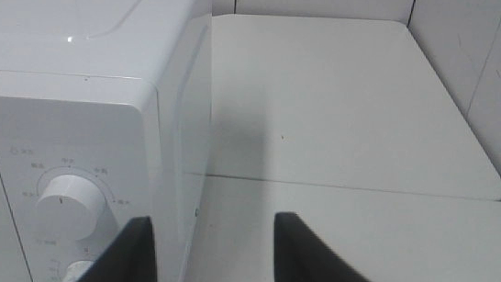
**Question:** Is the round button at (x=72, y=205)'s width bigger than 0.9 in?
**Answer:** Yes

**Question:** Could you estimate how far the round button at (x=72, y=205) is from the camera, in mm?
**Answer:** 260 mm

